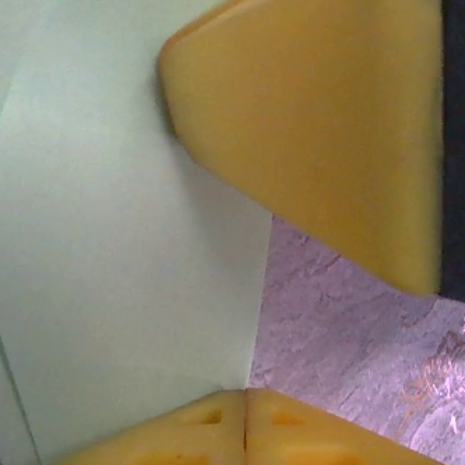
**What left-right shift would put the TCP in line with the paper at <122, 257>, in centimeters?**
1.6 centimeters to the left

